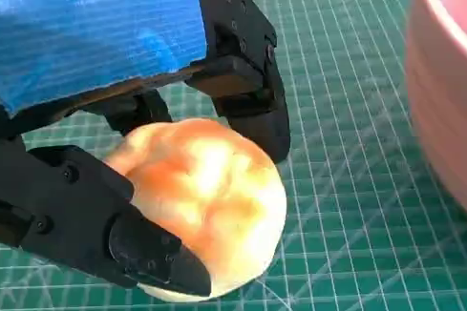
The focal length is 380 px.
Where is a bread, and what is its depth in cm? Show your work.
Location: (204, 181)
Endpoints: (180, 121), (227, 291)
Span in the image = sqrt((227 - 180)^2 + (291 - 121)^2) = 176 px
Real span ≈ 6.3 cm
Depth = focal length * real span / span in the image = 380 * 6.3 / 176 = 13.6 cm
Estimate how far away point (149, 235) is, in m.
0.094
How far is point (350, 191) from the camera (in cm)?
18.7
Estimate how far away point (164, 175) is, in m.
0.126
